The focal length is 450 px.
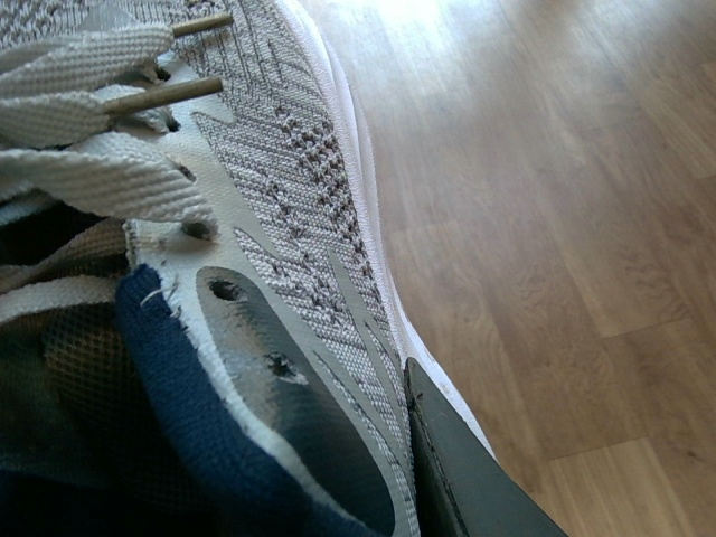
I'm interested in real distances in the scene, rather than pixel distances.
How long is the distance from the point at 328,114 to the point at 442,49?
720 mm

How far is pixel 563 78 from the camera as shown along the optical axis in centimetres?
68.2

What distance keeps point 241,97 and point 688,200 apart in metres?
0.667

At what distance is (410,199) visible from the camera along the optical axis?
616 mm

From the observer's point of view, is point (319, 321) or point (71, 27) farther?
point (71, 27)

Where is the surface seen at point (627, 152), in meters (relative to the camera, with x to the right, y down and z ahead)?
(0.373, -0.169, 0.614)

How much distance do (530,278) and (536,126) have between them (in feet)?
0.794

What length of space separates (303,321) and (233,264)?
15 mm

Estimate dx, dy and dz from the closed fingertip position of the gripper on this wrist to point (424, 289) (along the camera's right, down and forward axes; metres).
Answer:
(0.074, -0.003, 0.458)

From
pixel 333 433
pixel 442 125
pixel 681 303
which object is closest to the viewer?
pixel 333 433

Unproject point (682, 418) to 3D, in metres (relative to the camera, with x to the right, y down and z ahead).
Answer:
(0.346, 0.155, 0.471)

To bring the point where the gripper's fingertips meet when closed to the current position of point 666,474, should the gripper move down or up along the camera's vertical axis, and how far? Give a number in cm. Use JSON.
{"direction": "down", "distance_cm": 18.2}

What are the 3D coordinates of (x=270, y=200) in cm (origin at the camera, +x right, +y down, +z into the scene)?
(-1.7, -1.4, 8.7)

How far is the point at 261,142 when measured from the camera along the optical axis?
0.095 metres

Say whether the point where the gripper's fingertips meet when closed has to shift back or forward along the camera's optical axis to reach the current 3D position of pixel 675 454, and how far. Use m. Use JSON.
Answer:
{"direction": "forward", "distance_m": 0.356}

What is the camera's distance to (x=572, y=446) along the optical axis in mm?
467

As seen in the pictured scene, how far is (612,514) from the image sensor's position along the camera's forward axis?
43.5 centimetres

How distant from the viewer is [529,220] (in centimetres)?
59.0

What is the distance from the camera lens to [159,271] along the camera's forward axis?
0.065m

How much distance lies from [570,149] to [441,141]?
180 mm

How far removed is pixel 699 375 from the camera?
19.28 inches

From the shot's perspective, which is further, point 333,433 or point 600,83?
point 600,83

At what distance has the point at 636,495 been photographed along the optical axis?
44.1 centimetres

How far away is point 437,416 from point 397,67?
2.410 feet

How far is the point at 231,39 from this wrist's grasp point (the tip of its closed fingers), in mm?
89

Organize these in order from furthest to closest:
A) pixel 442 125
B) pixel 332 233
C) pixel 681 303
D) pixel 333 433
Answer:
pixel 442 125 > pixel 681 303 > pixel 332 233 > pixel 333 433
